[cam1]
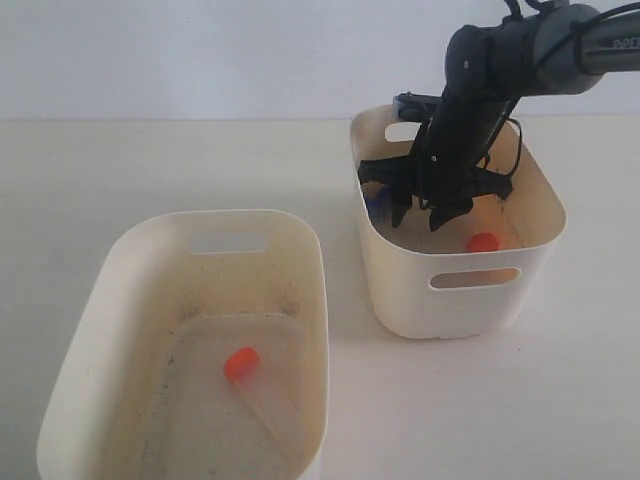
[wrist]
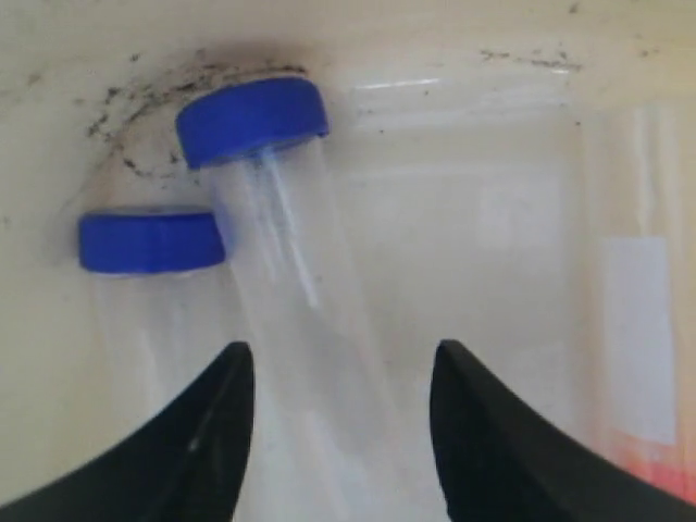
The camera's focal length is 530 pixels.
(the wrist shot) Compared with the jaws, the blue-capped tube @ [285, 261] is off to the left.
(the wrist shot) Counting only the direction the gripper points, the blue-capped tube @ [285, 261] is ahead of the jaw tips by 37 mm.
